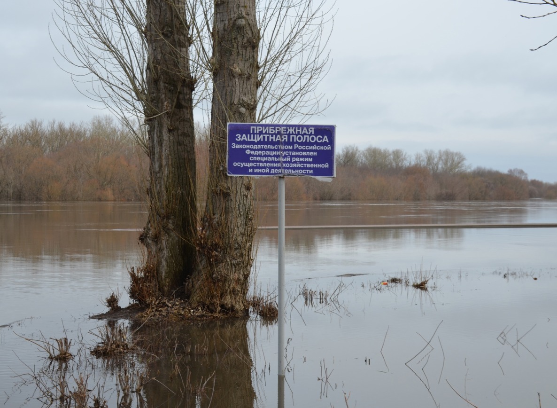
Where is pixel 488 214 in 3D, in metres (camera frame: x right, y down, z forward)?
(15.25, 0.77, 39.91)

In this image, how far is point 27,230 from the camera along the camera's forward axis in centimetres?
2186

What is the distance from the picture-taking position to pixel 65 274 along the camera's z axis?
1152cm

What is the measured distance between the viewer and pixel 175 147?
28.6 feet

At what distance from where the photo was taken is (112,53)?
29.0ft

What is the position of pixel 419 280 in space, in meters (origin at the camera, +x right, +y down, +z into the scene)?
(2.84, 1.54, 11.03)

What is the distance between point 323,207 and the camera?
4803 centimetres

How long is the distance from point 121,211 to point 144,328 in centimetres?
3309

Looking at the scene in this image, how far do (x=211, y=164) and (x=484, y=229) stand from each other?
788 inches

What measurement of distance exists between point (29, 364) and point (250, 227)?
3480 millimetres

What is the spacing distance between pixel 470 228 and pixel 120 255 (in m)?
17.1

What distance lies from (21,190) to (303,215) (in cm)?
4416

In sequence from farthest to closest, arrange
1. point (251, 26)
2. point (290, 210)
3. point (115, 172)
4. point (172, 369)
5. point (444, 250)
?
1. point (115, 172)
2. point (290, 210)
3. point (444, 250)
4. point (251, 26)
5. point (172, 369)

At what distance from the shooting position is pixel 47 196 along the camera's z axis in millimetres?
63625

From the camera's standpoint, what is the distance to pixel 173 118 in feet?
28.4

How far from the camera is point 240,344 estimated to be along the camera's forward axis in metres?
6.66

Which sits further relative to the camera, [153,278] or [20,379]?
[153,278]

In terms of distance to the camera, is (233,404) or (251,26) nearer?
(233,404)

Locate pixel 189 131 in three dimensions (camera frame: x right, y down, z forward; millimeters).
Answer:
(-1453, -1178, 8906)

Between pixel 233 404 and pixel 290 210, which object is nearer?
pixel 233 404

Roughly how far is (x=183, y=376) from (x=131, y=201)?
59344 millimetres

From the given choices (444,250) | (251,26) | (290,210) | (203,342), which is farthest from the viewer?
(290,210)

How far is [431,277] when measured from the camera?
11.2 metres
